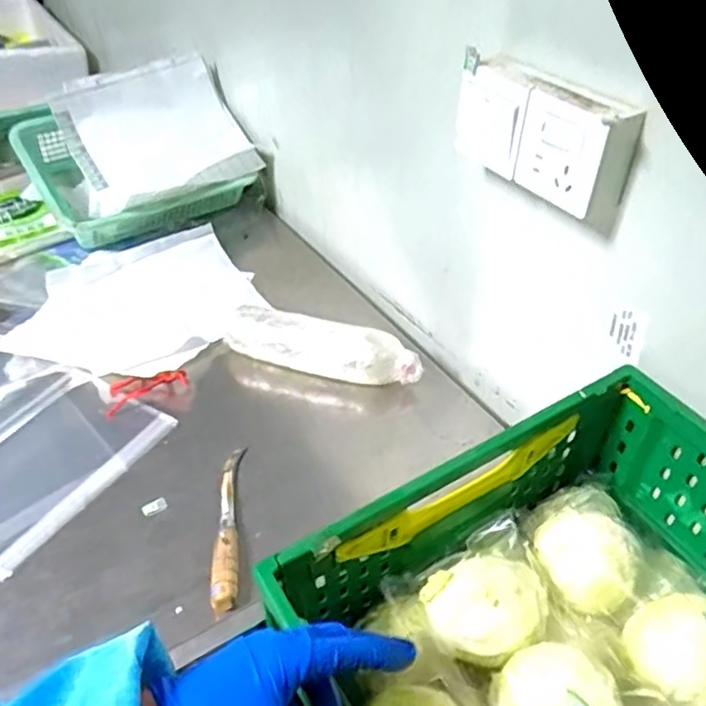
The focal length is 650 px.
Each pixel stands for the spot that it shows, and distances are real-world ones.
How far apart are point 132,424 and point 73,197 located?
1.562ft

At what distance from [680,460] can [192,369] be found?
596 mm

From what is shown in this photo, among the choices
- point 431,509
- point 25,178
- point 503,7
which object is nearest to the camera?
point 431,509

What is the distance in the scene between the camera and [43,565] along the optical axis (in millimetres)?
663

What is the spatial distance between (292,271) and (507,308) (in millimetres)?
384

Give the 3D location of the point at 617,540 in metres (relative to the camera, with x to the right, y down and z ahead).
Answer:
(0.228, 0.162, 0.565)

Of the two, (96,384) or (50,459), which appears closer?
(50,459)

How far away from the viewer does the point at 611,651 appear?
1.774ft

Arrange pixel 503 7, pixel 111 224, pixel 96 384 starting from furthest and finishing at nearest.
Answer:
pixel 111 224
pixel 96 384
pixel 503 7

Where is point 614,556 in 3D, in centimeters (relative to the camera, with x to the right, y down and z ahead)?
(22.4, 17.4, 55.9)

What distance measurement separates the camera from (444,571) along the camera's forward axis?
0.549 meters

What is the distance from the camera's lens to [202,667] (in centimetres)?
35.7

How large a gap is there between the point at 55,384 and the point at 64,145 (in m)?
0.480

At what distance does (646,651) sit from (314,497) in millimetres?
355

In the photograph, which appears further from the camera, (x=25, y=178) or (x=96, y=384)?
(x=25, y=178)

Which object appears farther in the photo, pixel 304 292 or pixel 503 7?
pixel 304 292

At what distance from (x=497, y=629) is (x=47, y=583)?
0.438 metres

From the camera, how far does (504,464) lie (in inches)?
23.25

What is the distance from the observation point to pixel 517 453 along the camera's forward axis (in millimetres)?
589

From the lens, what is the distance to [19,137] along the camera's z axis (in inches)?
41.98

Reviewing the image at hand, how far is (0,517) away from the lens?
69.2cm

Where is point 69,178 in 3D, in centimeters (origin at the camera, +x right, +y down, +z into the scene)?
(-48.6, -30.0, 112.0)

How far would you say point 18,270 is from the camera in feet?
3.354
